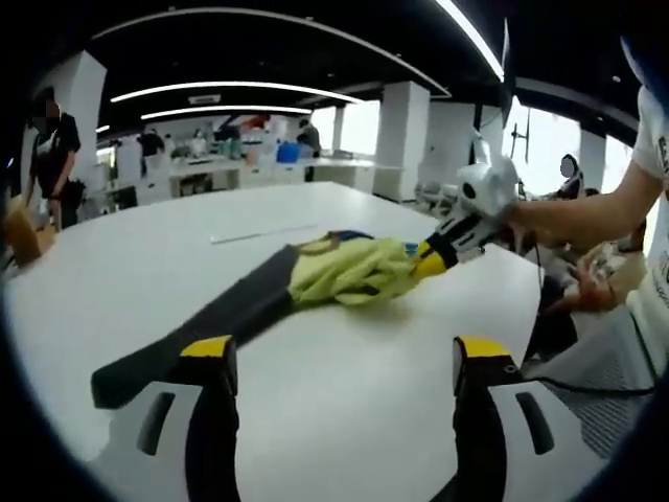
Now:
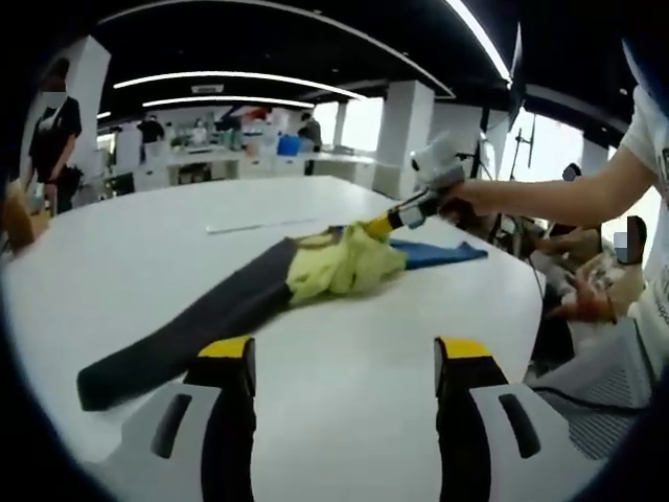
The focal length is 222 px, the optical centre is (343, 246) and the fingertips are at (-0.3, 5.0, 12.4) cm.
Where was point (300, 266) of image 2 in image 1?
[302, 272]
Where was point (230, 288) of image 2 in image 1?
[235, 295]
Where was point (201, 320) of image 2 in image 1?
[208, 326]
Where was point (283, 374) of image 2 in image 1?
[287, 374]
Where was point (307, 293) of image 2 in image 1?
[311, 298]
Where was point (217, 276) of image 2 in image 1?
[222, 285]
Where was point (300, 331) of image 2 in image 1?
[303, 333]
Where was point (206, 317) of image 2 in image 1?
[213, 323]
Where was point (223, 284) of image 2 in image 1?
[228, 292]
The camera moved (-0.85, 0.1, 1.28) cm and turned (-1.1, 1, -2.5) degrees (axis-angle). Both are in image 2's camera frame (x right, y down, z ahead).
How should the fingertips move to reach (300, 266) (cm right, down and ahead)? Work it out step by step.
In image 1: (302, 272)
Lens distortion: small
Corrected for the turn = (302, 272) rotated by (1.1, -1, 2.5) degrees = (297, 266)
Parallax in x = 297 − 300 = -3 px, too small to triangulate
Estimated depth ≈ 36.7 cm
Right of the camera = (x − centre x) × depth ÷ focal length = (300 − 343) × 36.7 ÷ 222 = -7.1 cm
Down from the camera = (y − centre y) × depth ÷ focal length = (266 − 246) × 36.7 ÷ 222 = 3.3 cm
From the fingertips = (right, down, depth) − fingertips = (-7.1, 3.3, 36.7) − (-0.3, 5.0, 12.4) = (-6.8, -1.7, 24.3) cm
Between the fingers? no
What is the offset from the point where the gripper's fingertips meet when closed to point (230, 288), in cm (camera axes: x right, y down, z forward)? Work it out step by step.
In image 1: (235, 295)
Lens distortion: too large to triangulate
Estimated depth ≈ 28.3 cm
Right of the camera ≈ -16.1 cm
Down from the camera ≈ 5.9 cm
From the fingertips = (right, down, depth) − fingertips = (-16.1, 5.9, 28.3) − (-0.3, 5.0, 12.4) = (-15.8, 0.9, 15.9) cm
Between the fingers? no
